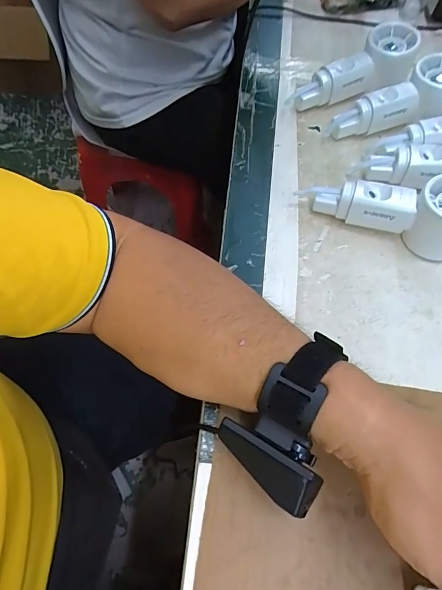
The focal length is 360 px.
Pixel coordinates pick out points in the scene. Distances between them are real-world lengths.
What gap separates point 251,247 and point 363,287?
11.1 cm

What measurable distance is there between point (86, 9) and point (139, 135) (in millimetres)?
195

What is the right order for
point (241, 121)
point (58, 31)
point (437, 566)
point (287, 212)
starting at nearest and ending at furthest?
point (437, 566) → point (287, 212) → point (241, 121) → point (58, 31)

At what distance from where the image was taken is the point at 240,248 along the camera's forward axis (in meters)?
0.350

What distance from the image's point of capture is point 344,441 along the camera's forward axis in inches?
7.78

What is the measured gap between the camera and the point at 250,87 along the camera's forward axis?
45.2cm

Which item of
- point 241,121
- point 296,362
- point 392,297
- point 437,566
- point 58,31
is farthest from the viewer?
point 58,31

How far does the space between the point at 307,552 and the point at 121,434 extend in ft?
0.934

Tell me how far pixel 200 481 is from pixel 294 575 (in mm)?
83

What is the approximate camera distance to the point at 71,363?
1.390 feet

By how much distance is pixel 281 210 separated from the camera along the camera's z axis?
36.8 cm

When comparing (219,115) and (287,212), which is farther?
(219,115)

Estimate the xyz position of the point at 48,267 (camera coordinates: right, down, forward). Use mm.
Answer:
(-109, -18, 227)

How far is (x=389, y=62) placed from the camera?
41.0 centimetres

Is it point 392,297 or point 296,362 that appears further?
point 392,297

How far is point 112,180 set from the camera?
0.918 m

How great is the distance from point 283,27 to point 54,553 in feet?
2.217

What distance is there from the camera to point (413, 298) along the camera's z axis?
0.329 meters

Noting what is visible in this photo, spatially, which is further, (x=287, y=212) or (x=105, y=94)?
(x=105, y=94)

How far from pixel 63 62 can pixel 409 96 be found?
1.829ft

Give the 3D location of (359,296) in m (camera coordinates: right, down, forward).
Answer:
(0.126, 0.001, 0.329)

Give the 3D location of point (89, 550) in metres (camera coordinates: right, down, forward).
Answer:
(-0.126, 0.244, 0.345)

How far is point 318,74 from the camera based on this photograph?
0.411m
